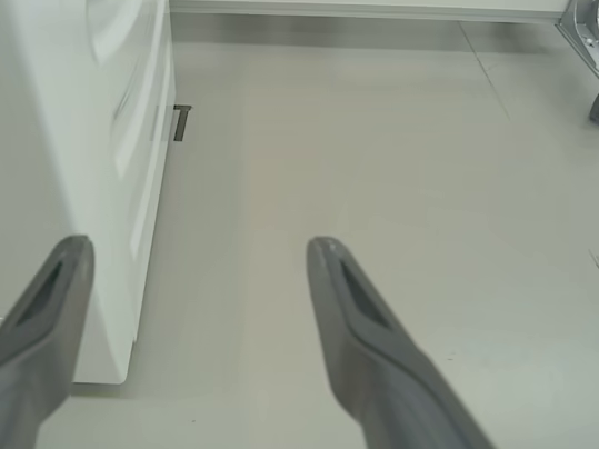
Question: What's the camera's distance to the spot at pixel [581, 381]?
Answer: Somewhere near 495 millimetres.

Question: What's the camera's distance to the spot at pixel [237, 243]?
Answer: Somewhere near 551 millimetres.

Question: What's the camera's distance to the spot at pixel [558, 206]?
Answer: Somewhere near 642 millimetres.

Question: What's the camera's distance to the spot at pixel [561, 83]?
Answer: Somewhere near 814 millimetres.

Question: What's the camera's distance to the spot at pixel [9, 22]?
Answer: Somewhere near 184 millimetres.

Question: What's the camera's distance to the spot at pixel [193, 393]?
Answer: Somewhere near 435 millimetres.

